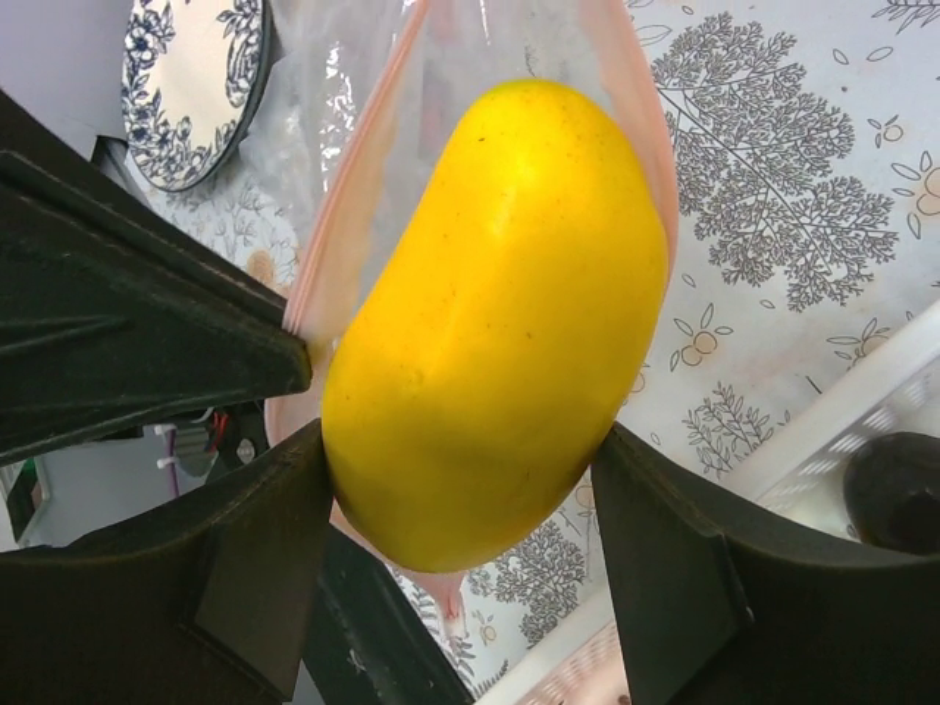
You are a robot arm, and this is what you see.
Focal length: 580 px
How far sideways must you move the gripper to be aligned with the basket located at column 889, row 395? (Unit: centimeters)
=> 10.2 right
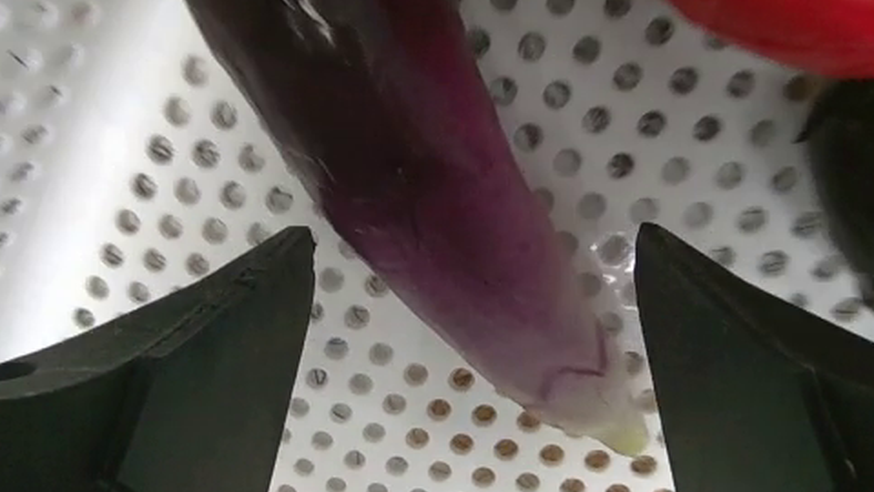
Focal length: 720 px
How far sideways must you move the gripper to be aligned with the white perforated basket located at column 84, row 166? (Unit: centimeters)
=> 9.9 left
